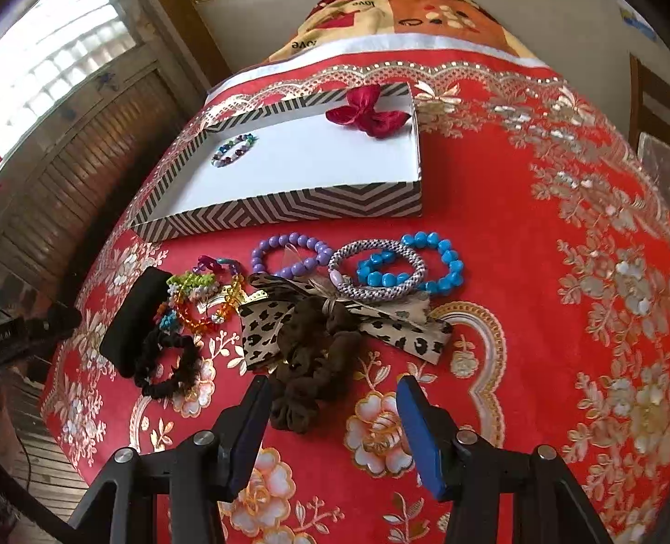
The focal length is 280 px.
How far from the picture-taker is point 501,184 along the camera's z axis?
0.216 m

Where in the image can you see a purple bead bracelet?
(290, 256)

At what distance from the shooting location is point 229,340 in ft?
0.652

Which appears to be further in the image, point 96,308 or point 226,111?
point 226,111

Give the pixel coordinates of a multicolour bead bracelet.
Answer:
(233, 150)

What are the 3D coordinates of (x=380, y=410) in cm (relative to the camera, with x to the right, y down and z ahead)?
(2.6, 7.7, 14.6)

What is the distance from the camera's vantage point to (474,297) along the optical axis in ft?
0.551

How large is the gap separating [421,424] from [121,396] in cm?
27.4

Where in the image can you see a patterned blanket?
(397,16)

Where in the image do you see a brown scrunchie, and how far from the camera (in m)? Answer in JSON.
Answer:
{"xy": [313, 375], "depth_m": 0.148}

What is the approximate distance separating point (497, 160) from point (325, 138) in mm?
197

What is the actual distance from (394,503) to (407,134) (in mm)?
329

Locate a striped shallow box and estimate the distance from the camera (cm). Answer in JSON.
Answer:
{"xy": [280, 209], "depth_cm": 23.2}

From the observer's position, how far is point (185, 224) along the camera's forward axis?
0.264 meters

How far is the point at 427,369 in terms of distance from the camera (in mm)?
152

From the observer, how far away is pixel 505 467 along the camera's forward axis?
0.056 m

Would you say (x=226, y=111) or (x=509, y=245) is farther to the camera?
(x=226, y=111)

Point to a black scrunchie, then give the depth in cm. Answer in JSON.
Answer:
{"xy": [165, 361], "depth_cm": 20.6}

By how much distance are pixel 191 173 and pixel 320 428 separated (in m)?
0.392

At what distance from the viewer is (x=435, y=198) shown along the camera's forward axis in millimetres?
224

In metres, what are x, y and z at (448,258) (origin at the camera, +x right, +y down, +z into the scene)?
(0.076, -0.011, 0.180)

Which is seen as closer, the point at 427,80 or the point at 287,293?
the point at 287,293

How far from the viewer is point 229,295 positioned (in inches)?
8.48
